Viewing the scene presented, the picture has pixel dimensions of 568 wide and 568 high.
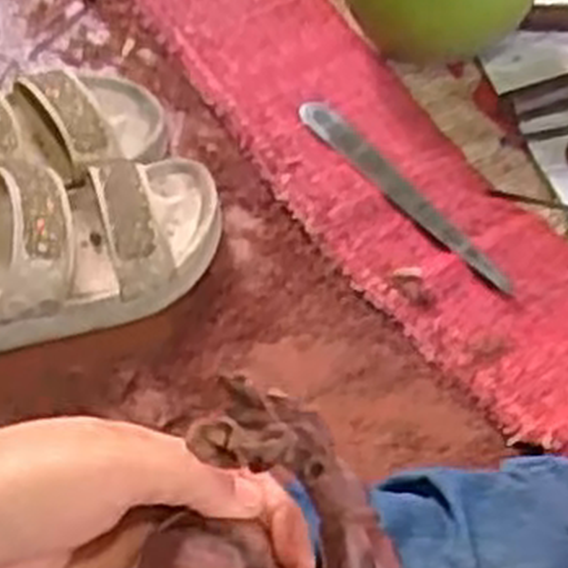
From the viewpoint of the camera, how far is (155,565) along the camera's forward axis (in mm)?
380

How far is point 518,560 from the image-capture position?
1.488 ft

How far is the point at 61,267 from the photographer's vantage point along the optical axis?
25.47 inches

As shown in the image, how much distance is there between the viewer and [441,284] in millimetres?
705

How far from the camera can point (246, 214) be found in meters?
0.748

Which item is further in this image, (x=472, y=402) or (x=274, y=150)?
(x=274, y=150)

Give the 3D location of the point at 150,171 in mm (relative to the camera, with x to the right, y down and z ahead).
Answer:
(-83, -70, 729)

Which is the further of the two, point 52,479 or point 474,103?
point 474,103

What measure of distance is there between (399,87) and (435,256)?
15.3 cm

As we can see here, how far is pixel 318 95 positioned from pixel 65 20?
0.638ft

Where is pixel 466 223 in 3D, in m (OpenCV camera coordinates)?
(0.115, -0.038, 0.737)

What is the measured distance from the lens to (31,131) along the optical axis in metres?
0.743

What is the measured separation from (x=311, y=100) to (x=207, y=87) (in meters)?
0.072

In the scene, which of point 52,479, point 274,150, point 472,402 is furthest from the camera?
point 274,150

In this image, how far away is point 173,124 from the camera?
0.779 m

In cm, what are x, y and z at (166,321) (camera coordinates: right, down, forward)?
(-7.0, 2.2, 69.8)

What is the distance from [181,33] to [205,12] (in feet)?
0.094

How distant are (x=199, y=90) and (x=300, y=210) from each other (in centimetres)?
12.3

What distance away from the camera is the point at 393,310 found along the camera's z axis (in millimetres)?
696

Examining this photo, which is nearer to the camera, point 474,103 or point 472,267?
point 472,267

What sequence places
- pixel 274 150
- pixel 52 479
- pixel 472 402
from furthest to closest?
pixel 274 150 → pixel 472 402 → pixel 52 479

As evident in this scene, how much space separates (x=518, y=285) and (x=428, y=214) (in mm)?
72

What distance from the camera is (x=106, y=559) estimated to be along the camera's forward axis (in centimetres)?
41.7
